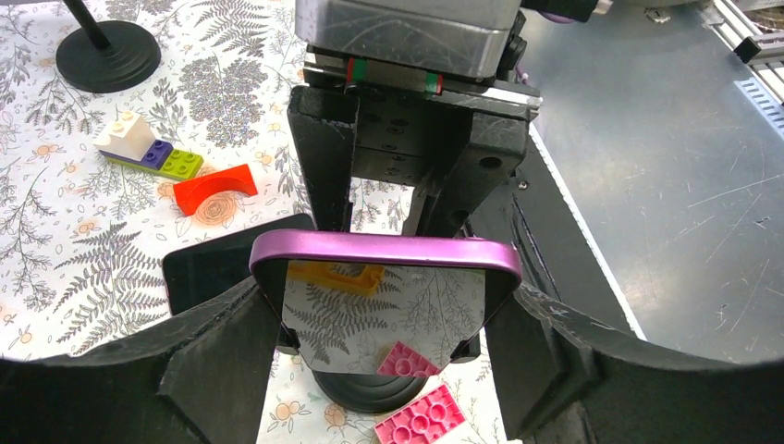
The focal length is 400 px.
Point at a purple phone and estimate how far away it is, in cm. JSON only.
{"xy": [379, 298], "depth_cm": 11.5}
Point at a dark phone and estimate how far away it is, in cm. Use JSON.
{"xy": [205, 267], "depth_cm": 37.2}
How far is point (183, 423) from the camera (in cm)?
7.4
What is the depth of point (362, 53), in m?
0.12
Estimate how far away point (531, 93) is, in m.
0.14
